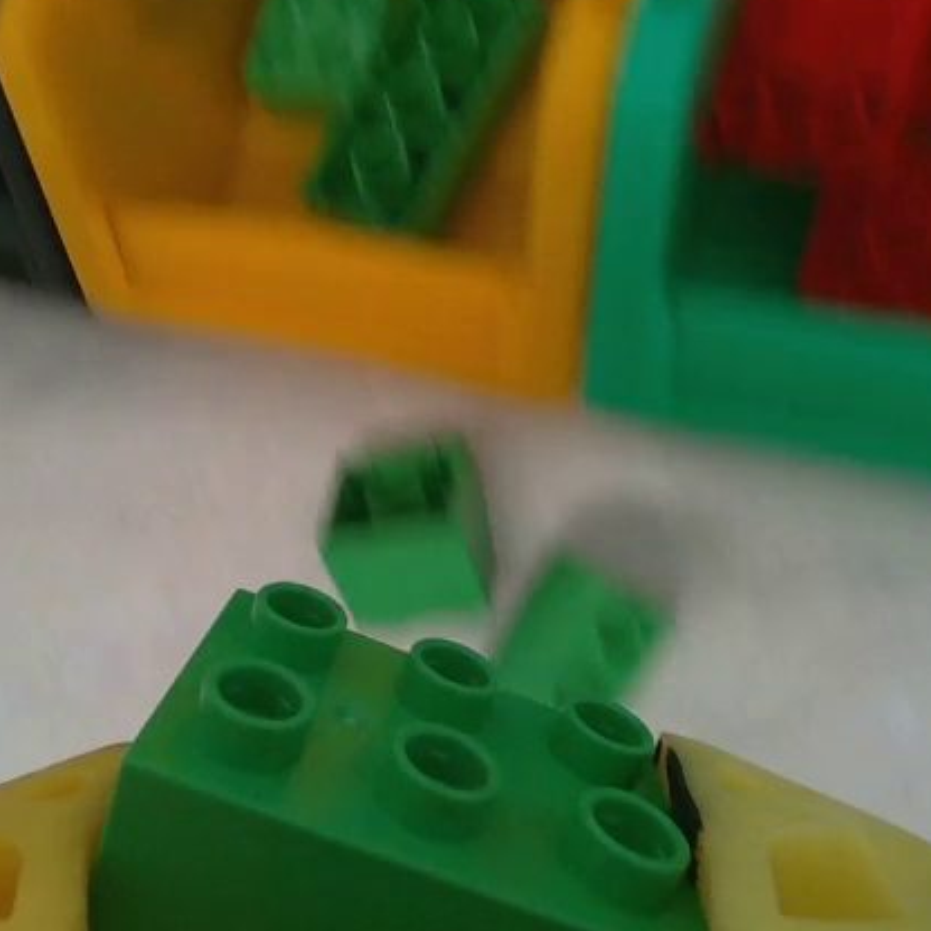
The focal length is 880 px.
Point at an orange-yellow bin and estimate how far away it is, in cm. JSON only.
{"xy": [117, 30], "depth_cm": 18.8}
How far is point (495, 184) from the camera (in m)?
0.209
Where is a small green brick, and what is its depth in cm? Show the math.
Position in the image: (406, 540)
Edge pixels: (390, 445), (418, 615)
Size in the image = sqrt((418 - 390)**2 + (615 - 445)**2) = 172 px
True size ~ 3.8 cm
Depth = focal length * true size / size in the image = 880 * 3.8 / 172 = 19.4 cm
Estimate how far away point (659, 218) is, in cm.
13.8
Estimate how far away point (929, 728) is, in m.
0.173
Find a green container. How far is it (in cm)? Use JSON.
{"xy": [706, 339], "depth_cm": 15.1}
